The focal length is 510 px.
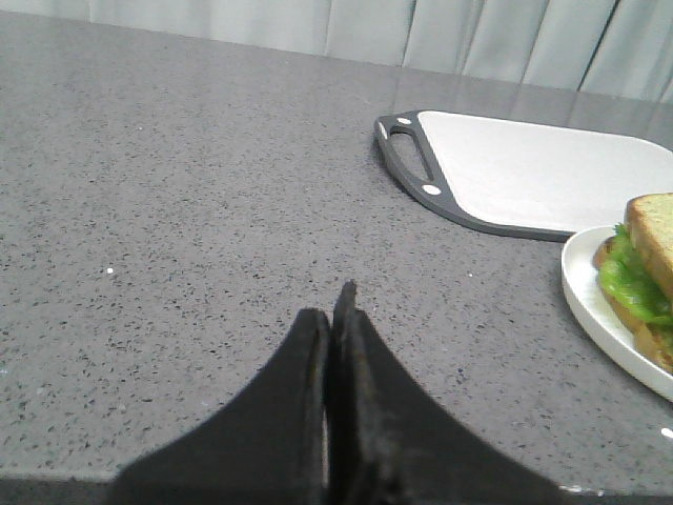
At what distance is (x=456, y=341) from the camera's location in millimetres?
294

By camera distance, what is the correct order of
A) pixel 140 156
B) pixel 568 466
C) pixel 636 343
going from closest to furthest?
pixel 568 466
pixel 636 343
pixel 140 156

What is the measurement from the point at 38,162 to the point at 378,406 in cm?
39.3

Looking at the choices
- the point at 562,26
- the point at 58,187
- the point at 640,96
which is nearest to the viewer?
the point at 58,187

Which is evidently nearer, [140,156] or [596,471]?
[596,471]

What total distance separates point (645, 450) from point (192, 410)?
0.215m

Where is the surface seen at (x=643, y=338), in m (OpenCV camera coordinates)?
(0.177, 0.063, 0.301)

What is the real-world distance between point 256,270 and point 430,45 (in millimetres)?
540

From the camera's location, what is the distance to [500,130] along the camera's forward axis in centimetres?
58.2

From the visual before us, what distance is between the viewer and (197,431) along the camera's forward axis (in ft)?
0.226

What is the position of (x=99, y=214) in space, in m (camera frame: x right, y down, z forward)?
(-0.158, -0.010, 0.344)

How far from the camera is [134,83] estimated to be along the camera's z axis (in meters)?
0.549

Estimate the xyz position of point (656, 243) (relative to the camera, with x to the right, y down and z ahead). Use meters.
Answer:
(0.190, 0.009, 0.310)

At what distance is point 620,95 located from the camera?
0.809 metres

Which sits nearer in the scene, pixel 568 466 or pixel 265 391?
pixel 265 391

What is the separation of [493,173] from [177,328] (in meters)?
0.331

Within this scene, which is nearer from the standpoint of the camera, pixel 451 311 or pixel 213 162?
pixel 451 311

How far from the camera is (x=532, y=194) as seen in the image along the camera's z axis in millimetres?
460

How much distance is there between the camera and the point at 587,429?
25.6 centimetres

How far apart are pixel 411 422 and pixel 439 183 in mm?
387

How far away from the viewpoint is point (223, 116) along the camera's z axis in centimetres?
51.3

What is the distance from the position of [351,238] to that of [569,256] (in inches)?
6.05

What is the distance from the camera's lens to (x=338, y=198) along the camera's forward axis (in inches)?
16.14
